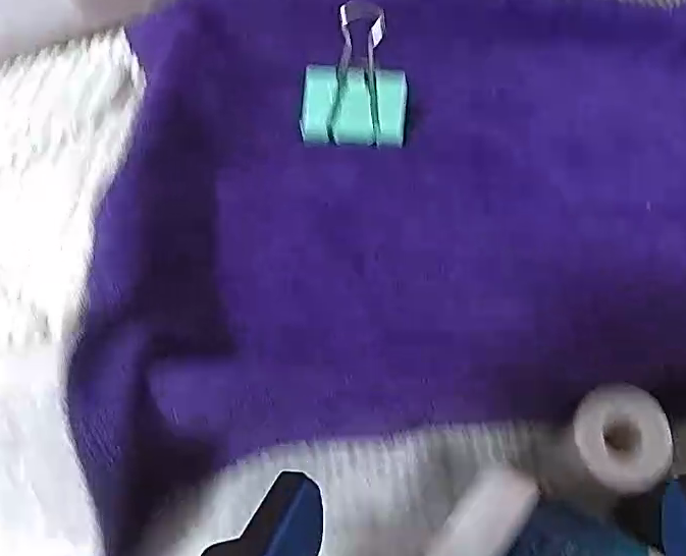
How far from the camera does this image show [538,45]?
285 millimetres

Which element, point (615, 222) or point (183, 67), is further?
point (183, 67)

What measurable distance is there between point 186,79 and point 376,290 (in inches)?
4.80

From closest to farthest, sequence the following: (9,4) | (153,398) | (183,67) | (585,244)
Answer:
(153,398) → (585,244) → (183,67) → (9,4)

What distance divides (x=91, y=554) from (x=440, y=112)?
0.716 ft

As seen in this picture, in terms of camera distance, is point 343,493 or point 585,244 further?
point 585,244

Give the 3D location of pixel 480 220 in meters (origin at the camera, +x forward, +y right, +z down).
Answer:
(0.229, 0.051, -0.022)

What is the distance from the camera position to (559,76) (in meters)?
0.28

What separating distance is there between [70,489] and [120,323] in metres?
0.06

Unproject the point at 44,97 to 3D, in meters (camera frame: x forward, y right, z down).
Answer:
(0.295, -0.162, -0.094)

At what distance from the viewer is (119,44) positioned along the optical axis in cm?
31.8

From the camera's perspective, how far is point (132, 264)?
0.18 m

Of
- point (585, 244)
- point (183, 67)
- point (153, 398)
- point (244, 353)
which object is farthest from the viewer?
point (183, 67)

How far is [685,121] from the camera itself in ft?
0.87

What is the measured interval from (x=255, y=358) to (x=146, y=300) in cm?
4.0

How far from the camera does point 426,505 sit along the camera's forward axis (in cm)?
17.3

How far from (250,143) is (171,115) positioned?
0.04m

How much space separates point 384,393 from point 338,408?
1.3 cm

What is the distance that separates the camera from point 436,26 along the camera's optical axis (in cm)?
28.2

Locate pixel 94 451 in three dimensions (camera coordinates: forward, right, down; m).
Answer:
(0.140, -0.062, 0.040)

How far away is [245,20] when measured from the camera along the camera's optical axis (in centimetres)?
27.4

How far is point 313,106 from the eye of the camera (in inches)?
9.92

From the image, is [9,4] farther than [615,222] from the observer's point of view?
Yes
